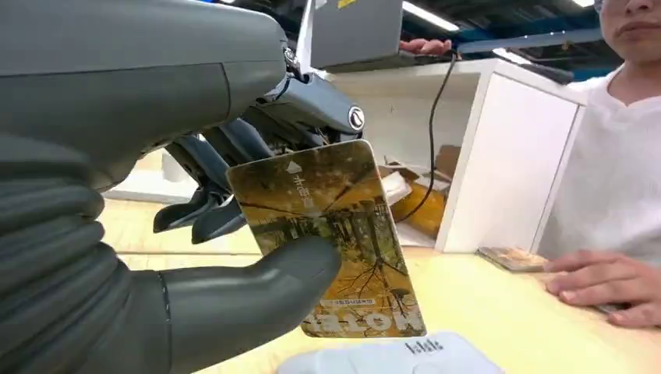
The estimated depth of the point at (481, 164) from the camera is 430 millimeters.
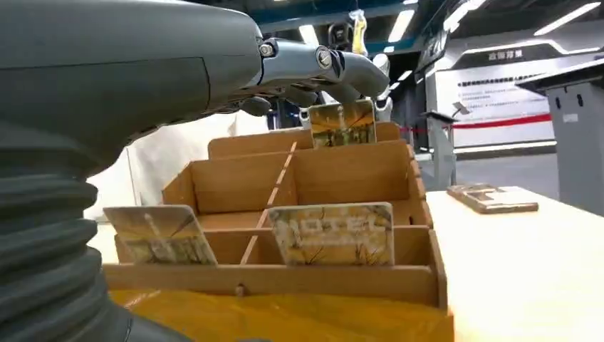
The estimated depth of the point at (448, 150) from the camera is 3290 millimeters.
